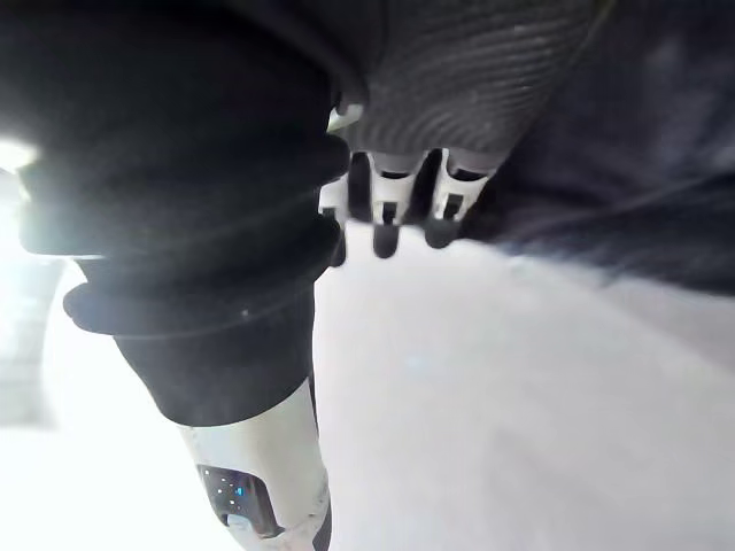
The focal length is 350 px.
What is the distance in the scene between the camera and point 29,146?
107mm

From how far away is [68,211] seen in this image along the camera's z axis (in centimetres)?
11.6

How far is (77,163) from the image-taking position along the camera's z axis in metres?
0.12

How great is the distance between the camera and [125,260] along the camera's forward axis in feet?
0.43

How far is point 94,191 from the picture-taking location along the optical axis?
0.404 feet
